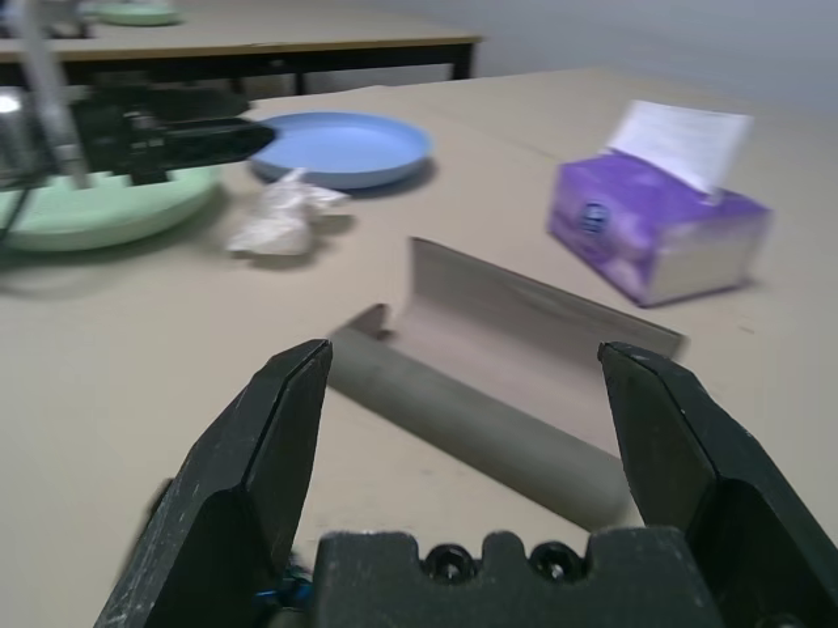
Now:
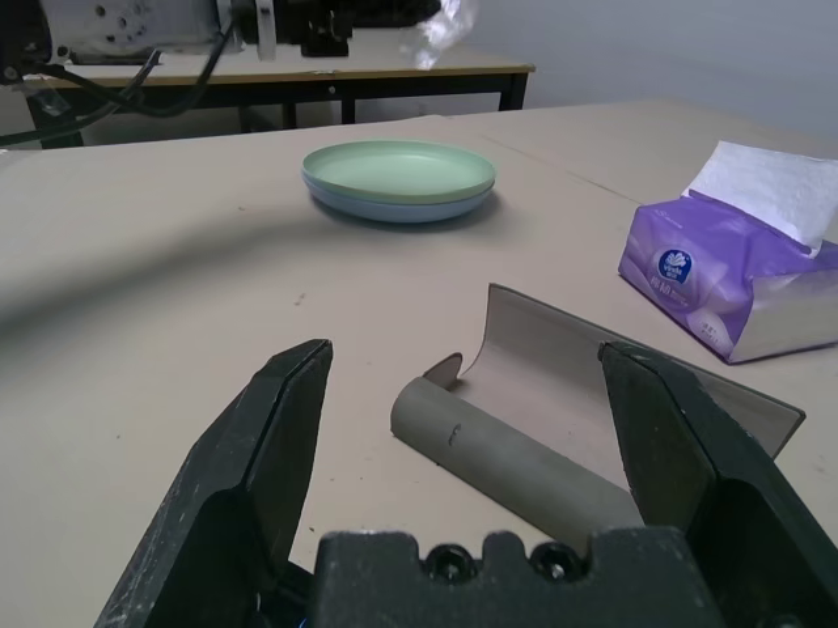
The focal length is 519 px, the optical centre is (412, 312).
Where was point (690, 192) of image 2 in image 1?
[610, 149]
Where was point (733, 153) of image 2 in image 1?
[647, 111]
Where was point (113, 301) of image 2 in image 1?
[46, 273]
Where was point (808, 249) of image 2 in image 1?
[709, 197]
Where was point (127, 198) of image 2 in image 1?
hidden
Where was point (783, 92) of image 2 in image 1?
[718, 58]
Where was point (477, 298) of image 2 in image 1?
[411, 258]
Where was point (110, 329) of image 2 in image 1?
[44, 299]
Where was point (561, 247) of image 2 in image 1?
[494, 208]
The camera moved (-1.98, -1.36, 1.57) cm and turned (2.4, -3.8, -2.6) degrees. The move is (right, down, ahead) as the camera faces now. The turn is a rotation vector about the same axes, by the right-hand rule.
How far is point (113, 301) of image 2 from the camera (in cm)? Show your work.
Match in image 1: (46, 273)
Lens distortion: small
With the camera's turn undone = (46, 273) rotated by (-2.4, 3.8, 2.6) degrees = (98, 281)
Shift in y = 281 - 301 = -20 px
Pixels from centre = 281 - 312 = -31 px
Depth = (focal length * move down - pixels from centre * move ahead) / shift = (519 * (-1.36) - (-31) * 1.57) / (-20) = (-705.84 - (-48.67)) / (-20) = -657.17 / (-20) = 32.9 cm
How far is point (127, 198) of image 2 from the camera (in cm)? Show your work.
Match in image 1: hidden, so can't triangulate
Depth ≈ 46.0 cm
